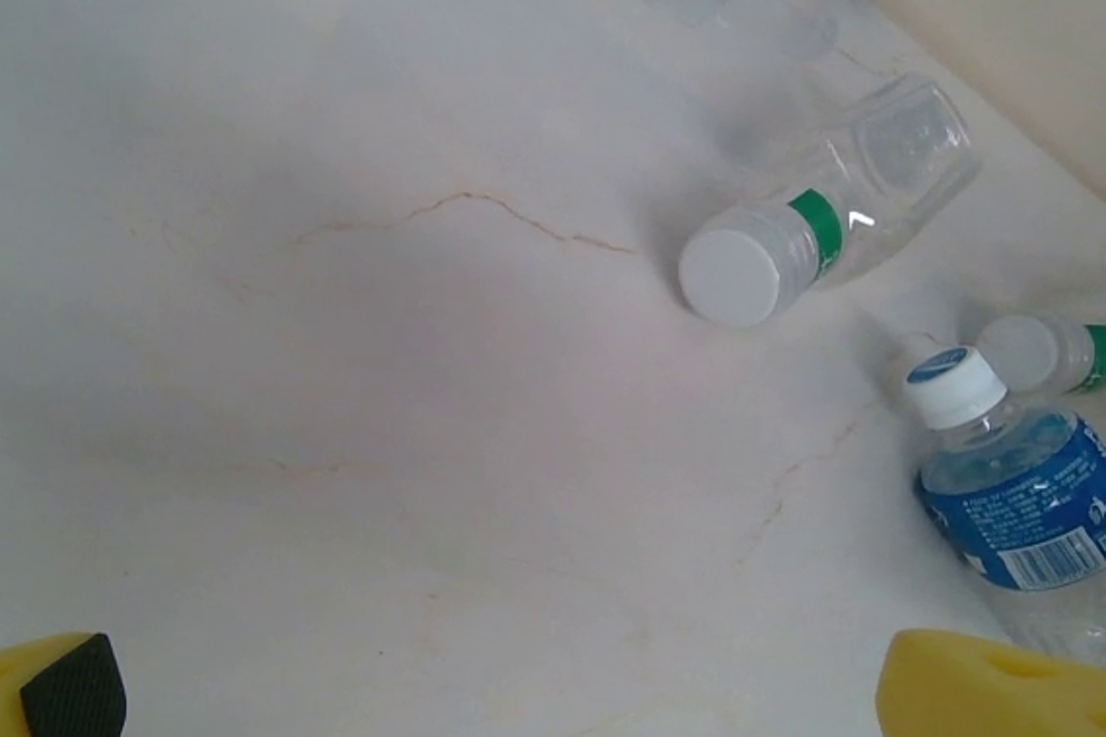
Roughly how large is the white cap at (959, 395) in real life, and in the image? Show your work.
Real span ~ 2.7 cm
Edges: (935, 357), (973, 417)
Span in the image = sqrt((973 - 935)**2 + (417 - 357)**2) = 71 px
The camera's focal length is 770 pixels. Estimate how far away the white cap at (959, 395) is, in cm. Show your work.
Distance from the camera = focal length * real span / span in the image = 770 * 2.7 / 71 = 29.3 cm
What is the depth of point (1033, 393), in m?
0.357
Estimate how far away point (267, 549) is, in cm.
18.2
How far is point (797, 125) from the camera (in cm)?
37.2
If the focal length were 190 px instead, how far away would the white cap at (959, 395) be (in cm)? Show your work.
Distance from the camera = focal length * real span / span in the image = 190 * 2.7 / 71 = 7.2 cm
